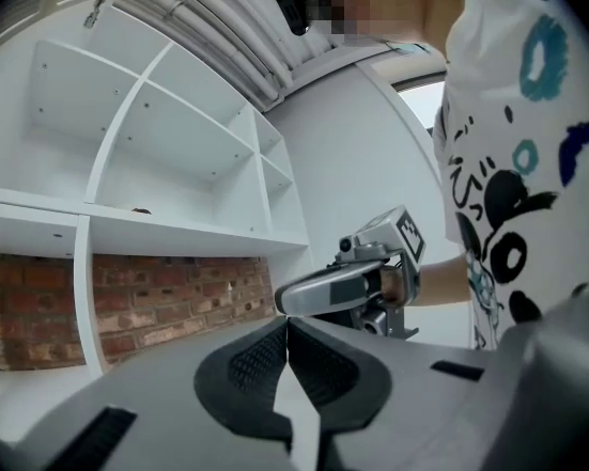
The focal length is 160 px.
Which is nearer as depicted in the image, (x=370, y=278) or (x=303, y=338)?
(x=303, y=338)

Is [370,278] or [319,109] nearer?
[370,278]

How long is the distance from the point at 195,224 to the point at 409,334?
1.188ft

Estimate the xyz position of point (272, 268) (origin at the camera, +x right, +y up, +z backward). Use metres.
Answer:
(-0.113, -0.169, -0.802)

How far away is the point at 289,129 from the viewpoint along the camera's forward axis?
124.3cm

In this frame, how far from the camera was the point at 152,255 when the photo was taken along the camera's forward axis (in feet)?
1.27

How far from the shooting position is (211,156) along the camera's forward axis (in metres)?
0.48

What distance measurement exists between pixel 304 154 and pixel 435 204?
3.086 feet

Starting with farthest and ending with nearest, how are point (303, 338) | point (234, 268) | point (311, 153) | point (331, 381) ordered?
point (311, 153) → point (234, 268) → point (303, 338) → point (331, 381)

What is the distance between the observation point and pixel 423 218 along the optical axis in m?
0.79

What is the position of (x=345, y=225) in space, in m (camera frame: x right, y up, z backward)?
(0.317, 0.060, -0.976)

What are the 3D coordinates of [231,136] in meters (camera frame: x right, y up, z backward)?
(-0.192, 0.309, -0.431)

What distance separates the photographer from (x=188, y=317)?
445mm

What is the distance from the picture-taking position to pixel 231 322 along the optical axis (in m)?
0.59

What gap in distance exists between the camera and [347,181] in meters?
0.99

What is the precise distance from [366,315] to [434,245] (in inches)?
35.96

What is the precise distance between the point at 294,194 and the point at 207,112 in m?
0.57

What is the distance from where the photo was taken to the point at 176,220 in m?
0.22

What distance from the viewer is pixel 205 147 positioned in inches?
17.28

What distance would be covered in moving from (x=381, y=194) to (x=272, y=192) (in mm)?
647

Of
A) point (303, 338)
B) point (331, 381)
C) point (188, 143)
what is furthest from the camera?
point (188, 143)

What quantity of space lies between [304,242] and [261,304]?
0.41 m

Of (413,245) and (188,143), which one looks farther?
(188,143)
